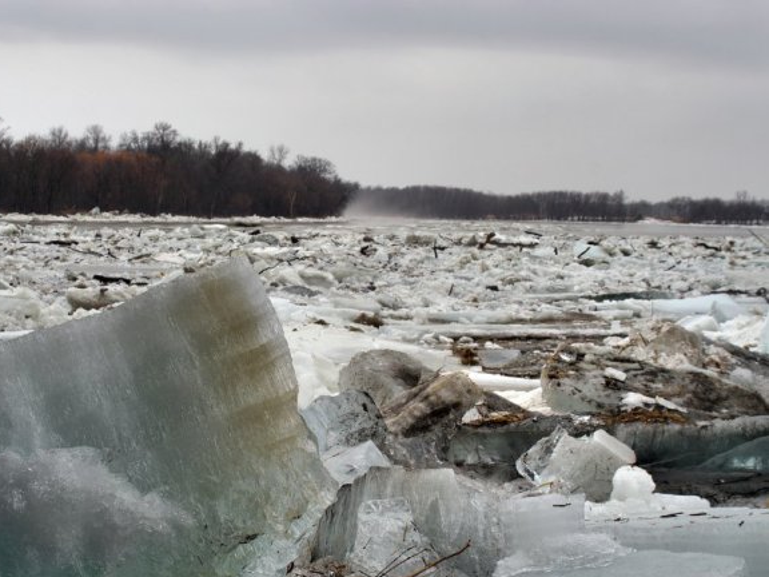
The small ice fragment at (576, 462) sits 4.19 metres from the camera.
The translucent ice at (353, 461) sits 3.87 metres from the camera.
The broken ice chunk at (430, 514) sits 3.25 metres from the camera.
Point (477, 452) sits 4.71 metres from the camera.
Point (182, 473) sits 3.11 metres from the camera.
